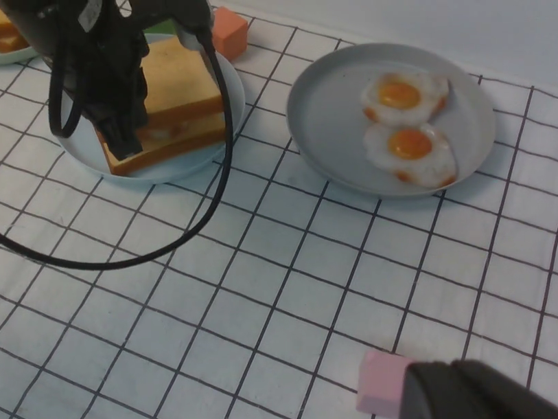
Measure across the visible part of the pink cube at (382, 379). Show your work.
Real size ~ 4.4 cm
Edge pixels: (374, 414), (389, 354)
Size in the image = sqrt((389 - 374)**2 + (414 - 354)**2) = 62 px
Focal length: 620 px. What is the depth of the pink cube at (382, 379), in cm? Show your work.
Distance = focal length * real size / size in the image = 620 * 4.4 / 62 = 44.0 cm
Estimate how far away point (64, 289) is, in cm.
51.8
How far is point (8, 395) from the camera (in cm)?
47.4
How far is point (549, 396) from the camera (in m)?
0.45
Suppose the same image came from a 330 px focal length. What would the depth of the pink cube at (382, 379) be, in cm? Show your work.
Distance = focal length * real size / size in the image = 330 * 4.4 / 62 = 23.4 cm
